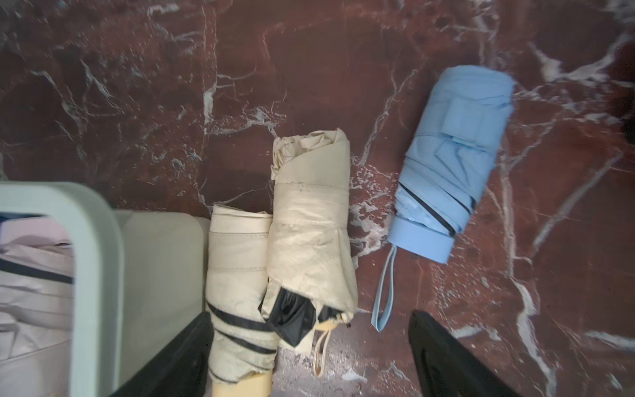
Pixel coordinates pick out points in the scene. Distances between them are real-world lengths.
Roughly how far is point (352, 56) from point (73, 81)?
1.050 ft

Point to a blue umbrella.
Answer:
(449,160)

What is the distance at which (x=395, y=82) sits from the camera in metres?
0.227

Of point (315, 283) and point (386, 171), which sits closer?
point (315, 283)

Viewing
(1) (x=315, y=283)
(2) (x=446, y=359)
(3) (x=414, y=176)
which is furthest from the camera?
(3) (x=414, y=176)

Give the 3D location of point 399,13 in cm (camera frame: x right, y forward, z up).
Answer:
(9.0, 22.9, 17.4)

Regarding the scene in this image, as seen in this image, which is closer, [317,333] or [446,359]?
[446,359]

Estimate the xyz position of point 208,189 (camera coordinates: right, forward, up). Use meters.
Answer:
(-0.111, 0.240, 0.006)

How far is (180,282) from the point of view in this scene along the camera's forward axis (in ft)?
0.525

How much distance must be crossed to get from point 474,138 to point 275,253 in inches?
7.15

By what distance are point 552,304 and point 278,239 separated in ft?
0.855

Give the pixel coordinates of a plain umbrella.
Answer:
[309,223]

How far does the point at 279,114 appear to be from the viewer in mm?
236

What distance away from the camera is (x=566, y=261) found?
0.207 m

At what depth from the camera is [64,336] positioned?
17.1 cm

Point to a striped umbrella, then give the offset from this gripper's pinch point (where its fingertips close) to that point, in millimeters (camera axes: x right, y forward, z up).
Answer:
[237,285], offset (-64, 95, -21)

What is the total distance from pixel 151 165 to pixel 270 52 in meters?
0.174

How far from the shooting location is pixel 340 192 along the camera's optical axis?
183 mm

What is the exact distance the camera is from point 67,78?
0.259 metres

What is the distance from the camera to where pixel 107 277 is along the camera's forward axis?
92 millimetres
